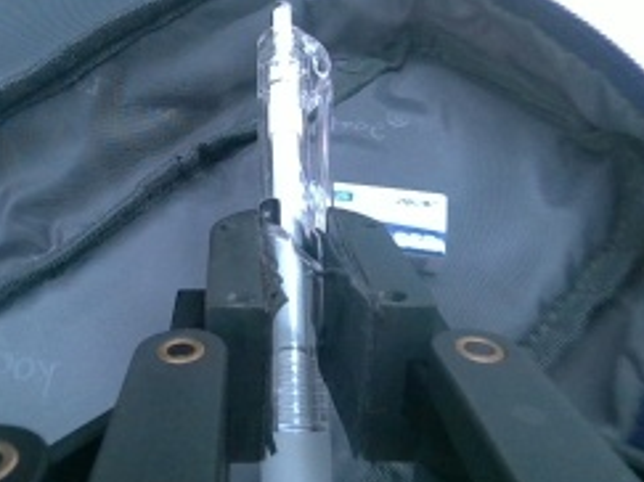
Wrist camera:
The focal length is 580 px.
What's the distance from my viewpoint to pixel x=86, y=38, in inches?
around 5.6 inches
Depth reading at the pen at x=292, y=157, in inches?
around 4.2 inches
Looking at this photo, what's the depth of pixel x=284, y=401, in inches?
around 3.4 inches
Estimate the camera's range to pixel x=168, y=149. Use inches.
around 6.4 inches
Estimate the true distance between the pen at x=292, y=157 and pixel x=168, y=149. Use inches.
around 2.7 inches
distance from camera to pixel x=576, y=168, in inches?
around 6.3 inches
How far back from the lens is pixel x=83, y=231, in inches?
around 5.8 inches
